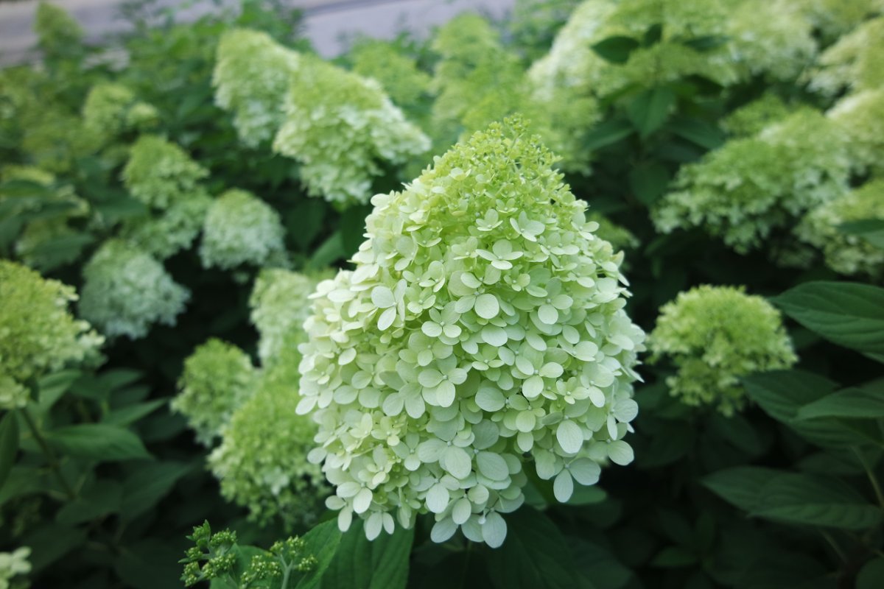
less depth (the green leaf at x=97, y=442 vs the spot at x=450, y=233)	The spot at x=450, y=233
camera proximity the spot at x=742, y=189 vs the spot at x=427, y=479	The spot at x=427, y=479
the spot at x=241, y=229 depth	83.1 cm
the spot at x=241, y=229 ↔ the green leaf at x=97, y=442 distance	27.7 cm
